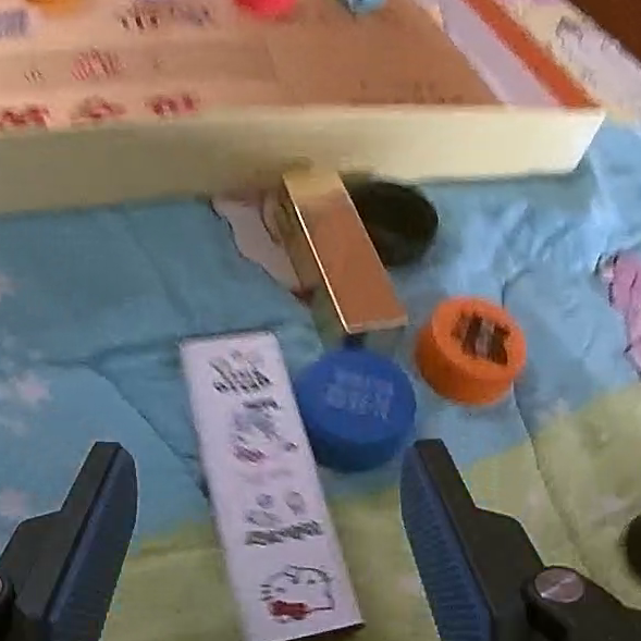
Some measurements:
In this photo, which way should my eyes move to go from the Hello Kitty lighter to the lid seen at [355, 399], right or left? Right
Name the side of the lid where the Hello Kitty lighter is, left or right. Left
